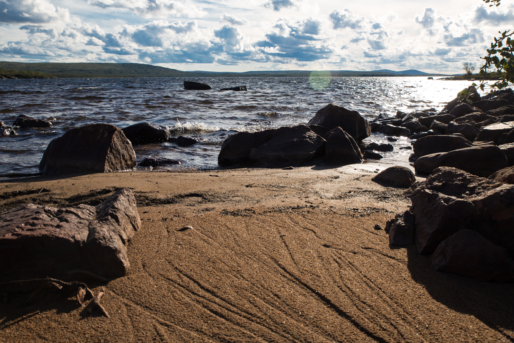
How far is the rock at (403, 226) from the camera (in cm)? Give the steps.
Edges: (406, 210), (406, 245)
Real span ≈ 28.2 cm
Apparent span = 245 - 210 = 35 px
Focal length ≈ 300 px
Distance = focal length · real span / apparent span = 300 · 28.2 / 35 = 241.7 cm
